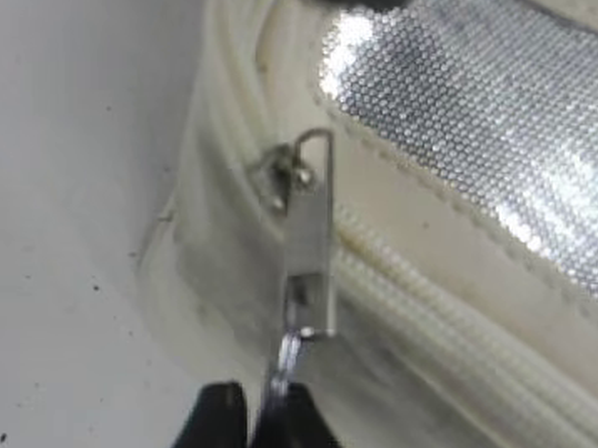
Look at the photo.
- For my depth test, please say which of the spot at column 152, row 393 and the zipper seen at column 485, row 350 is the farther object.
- The spot at column 152, row 393
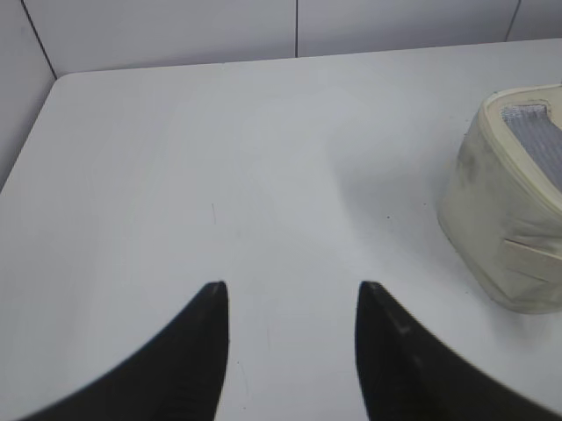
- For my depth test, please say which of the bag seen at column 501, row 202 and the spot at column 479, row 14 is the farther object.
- The spot at column 479, row 14
